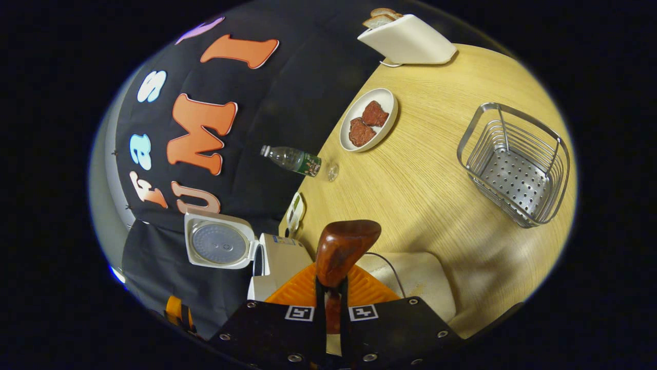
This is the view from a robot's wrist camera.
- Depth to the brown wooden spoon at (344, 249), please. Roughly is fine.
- Maybe 8 centimeters.
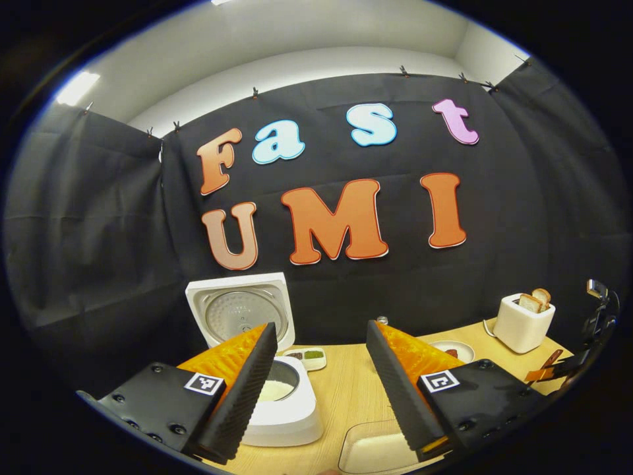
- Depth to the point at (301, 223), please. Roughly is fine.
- Maybe 79 centimeters.
